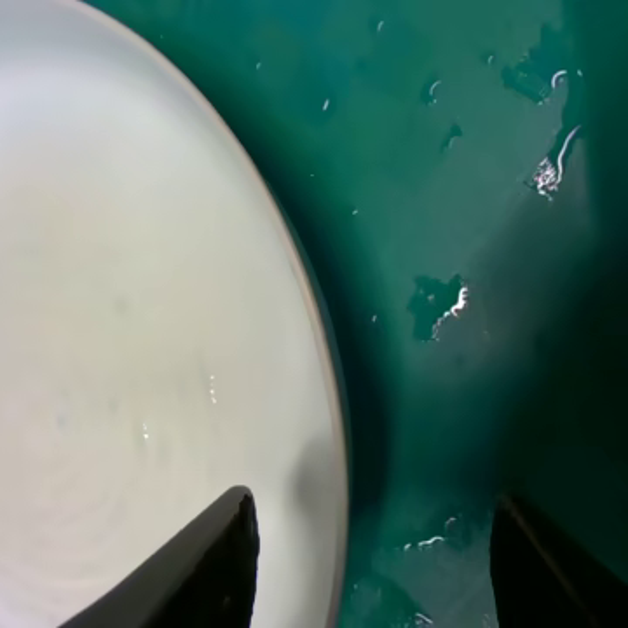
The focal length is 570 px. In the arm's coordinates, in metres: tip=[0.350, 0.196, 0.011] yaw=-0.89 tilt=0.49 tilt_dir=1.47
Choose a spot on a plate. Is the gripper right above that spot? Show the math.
Plate: at (81, 374)
Going straight down, the gripper lands at: (401, 482)
Error right in the image ~ -0.076 m
Error up in the image ~ 0.016 m
Image right, in the arm's axes = (cos(yaw), sin(yaw)) = (cos(-0.89), sin(-0.89)) = (0.629, -0.777)
Image up, in the arm's axes = (-sin(yaw), cos(yaw)) = (0.777, 0.629)
Move = error right * image right + error up * image up = -0.076 * (0.629, -0.777) + 0.016 * (0.777, 0.629) = (-0.035, 0.069) m
Target = tip + move = (0.350, 0.196) + (-0.035, 0.069) = (0.315, 0.265) m
Distance to move = sqrt((-0.035)**2 + 0.069**2) = 0.077 m
Lined up (within 0.02 m)? 0.077 >= 0.02, so no
